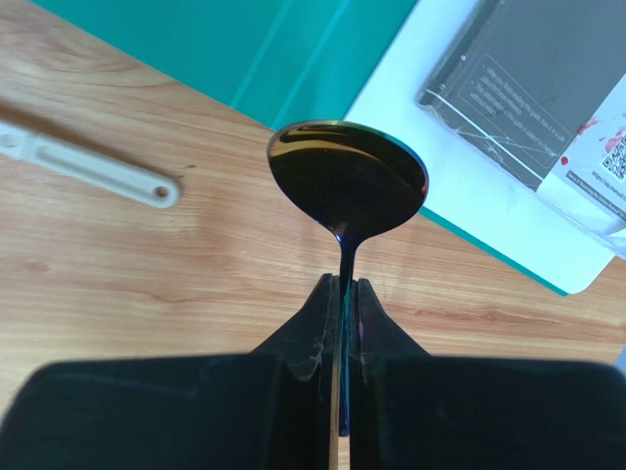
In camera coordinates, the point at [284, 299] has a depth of 9.5 in.
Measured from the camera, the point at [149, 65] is 6.4 in away.
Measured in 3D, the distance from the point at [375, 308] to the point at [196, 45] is 5.0 in.
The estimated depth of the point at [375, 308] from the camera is 4.2 in.
